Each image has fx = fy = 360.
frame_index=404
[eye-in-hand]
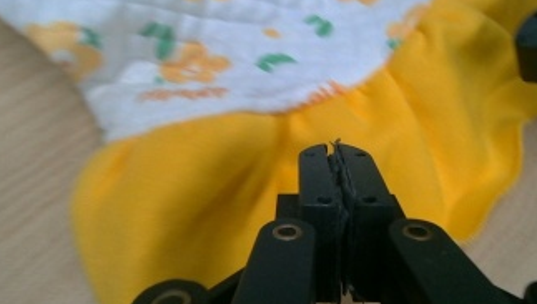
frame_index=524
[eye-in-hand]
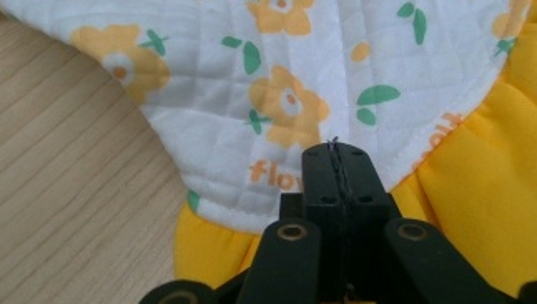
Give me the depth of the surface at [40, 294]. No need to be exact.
111 millimetres
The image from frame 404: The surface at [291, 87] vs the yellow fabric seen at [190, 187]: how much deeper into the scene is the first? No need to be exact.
30 millimetres
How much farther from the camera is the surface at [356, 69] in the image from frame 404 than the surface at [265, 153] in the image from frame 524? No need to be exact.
45 millimetres
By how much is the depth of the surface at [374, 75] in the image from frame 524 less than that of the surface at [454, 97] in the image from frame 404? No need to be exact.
26 millimetres
